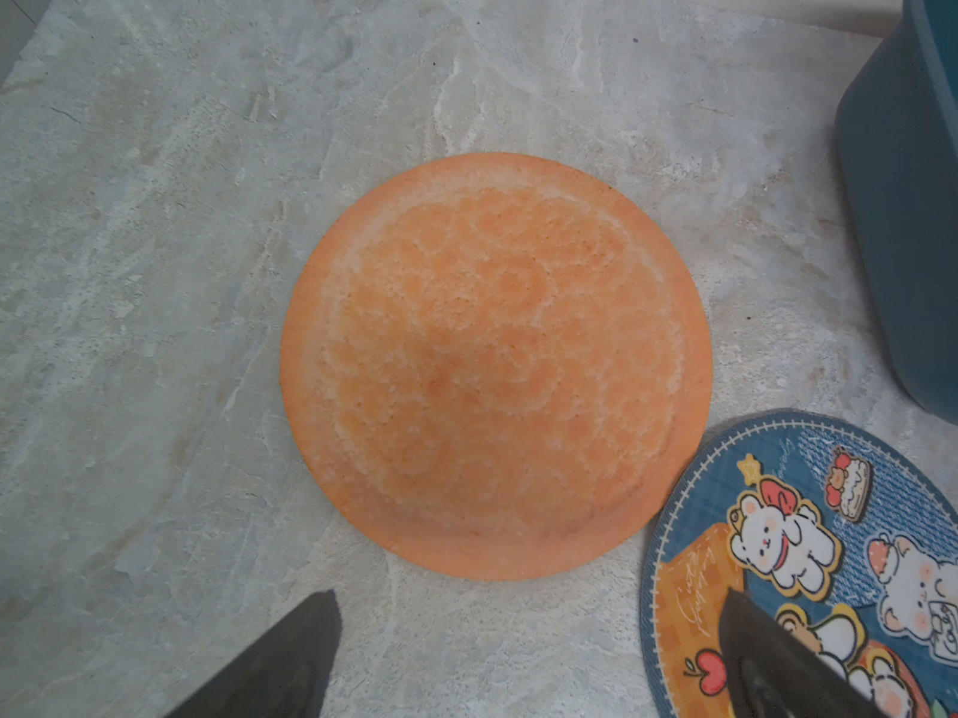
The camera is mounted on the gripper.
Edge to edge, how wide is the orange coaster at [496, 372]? Probably around 20.2 cm.
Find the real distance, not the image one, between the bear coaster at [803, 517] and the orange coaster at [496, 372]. It comes to 16.2 cm.
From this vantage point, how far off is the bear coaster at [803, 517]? 19.4 cm from the camera.
